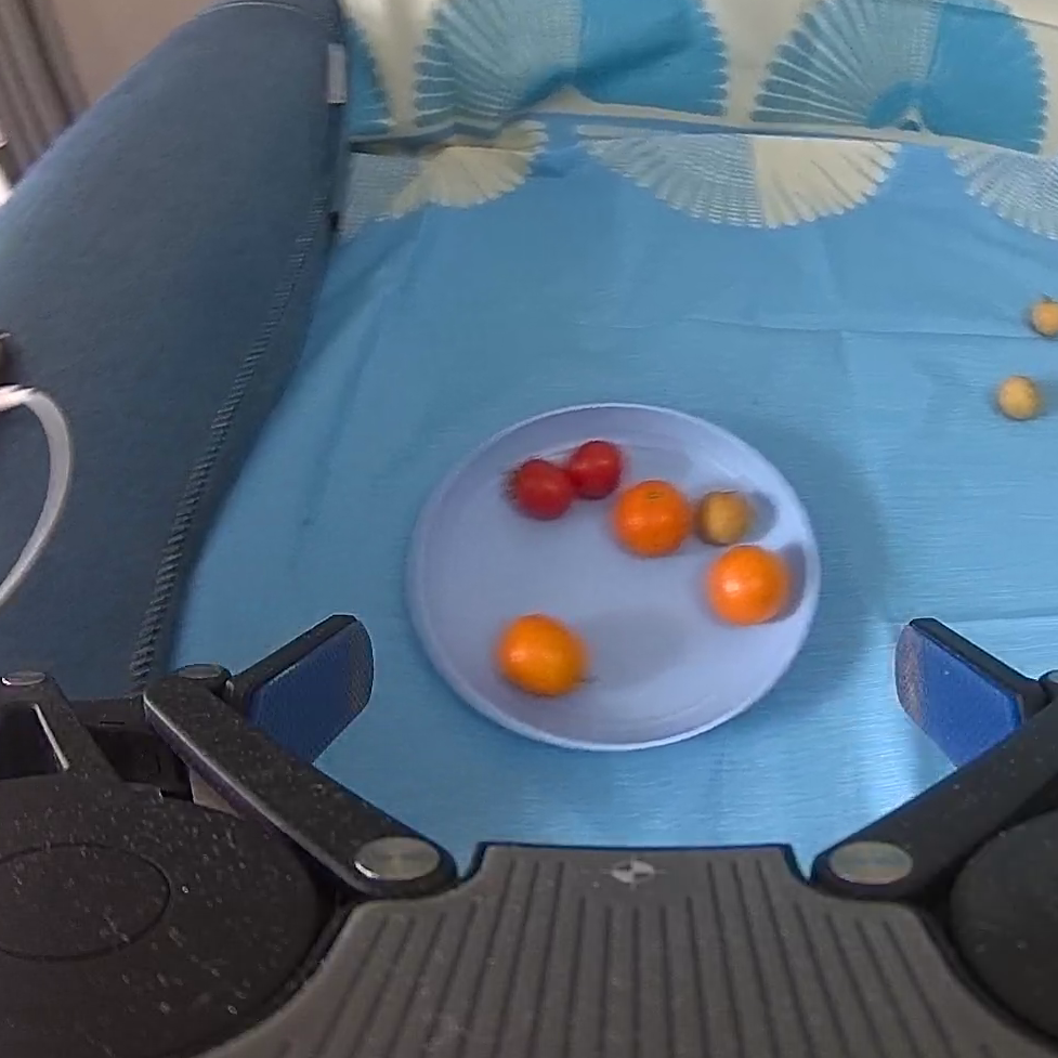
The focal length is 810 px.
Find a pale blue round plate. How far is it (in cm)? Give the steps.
Location: (446, 573)
Edges: (405, 577), (820, 577)
Size in pixels = 820 - 405 = 415 px
Actual size: about 20.1 cm
Depth = focal length * actual size / size in pixels = 810 * 20.1 / 415 = 39.2 cm
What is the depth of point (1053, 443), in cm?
46.1
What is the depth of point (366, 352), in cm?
49.3
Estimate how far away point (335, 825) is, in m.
0.065
